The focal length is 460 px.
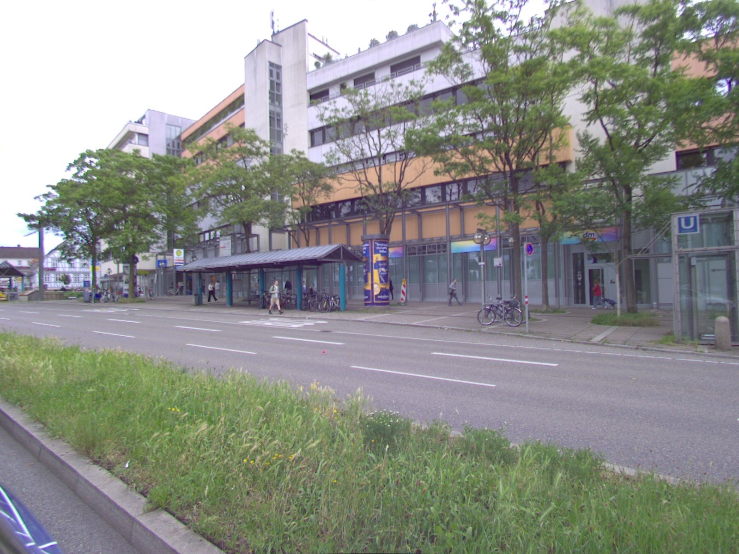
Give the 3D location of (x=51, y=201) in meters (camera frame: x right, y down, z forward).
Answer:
(-27.47, -6.32, 40.16)

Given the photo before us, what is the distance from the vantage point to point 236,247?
4186cm

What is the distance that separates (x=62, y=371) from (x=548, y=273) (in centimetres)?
2211

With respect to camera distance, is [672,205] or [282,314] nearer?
[672,205]

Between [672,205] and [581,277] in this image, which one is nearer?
[672,205]

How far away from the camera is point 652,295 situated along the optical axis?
82.2 ft

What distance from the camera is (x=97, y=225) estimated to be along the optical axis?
44.2m

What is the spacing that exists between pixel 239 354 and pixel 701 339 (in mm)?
11786

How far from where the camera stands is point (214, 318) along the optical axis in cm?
2477

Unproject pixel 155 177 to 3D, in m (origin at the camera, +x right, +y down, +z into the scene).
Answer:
(-17.73, -8.08, 38.45)

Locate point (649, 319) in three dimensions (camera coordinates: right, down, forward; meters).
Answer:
(10.28, 1.53, 16.79)

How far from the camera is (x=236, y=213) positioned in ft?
101

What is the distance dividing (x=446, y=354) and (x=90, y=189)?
117ft

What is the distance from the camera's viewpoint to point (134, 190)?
3947cm

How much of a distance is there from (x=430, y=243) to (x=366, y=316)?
901 cm

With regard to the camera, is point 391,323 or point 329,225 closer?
point 391,323

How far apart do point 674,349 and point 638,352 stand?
3.02 feet

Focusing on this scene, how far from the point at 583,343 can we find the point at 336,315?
13.9 meters

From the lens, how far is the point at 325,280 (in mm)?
39135

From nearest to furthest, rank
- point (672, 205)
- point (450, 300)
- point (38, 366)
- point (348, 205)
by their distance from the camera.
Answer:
point (38, 366) < point (672, 205) < point (450, 300) < point (348, 205)

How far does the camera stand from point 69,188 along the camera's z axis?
136 ft

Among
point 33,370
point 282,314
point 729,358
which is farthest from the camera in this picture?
point 282,314

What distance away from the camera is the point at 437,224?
32814 mm
